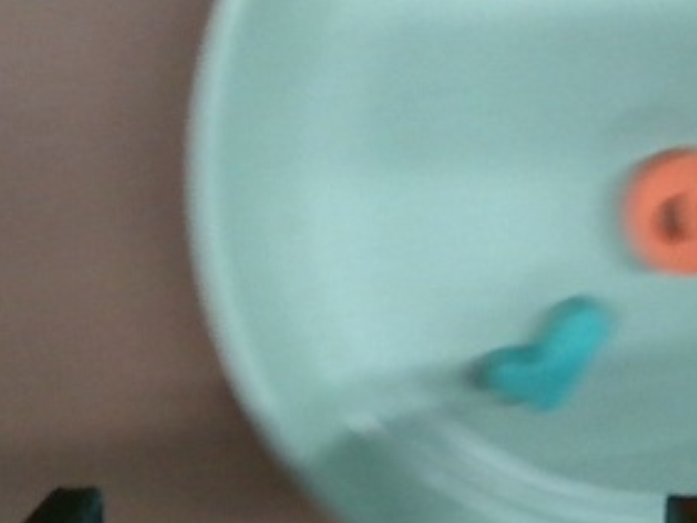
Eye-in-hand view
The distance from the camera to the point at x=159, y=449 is 21.5 cm.
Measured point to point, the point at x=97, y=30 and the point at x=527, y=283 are 9.9 cm apart.
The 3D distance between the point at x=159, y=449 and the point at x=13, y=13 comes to 9.5 cm.
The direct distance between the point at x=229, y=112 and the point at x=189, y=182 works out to 3.2 cm.
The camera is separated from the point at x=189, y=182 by 19.7 cm.
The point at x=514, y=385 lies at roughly 19.9 cm from the camera.
